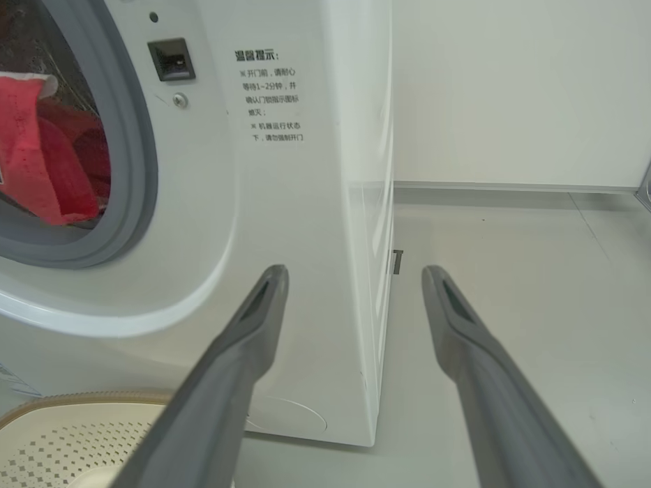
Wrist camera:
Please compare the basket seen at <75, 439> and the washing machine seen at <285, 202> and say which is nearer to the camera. the washing machine
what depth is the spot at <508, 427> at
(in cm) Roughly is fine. 6 centimetres
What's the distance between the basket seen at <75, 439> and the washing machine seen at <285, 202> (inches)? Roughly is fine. 17 inches
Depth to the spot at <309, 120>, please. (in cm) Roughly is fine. 19 centimetres
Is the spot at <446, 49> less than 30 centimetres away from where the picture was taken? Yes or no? no
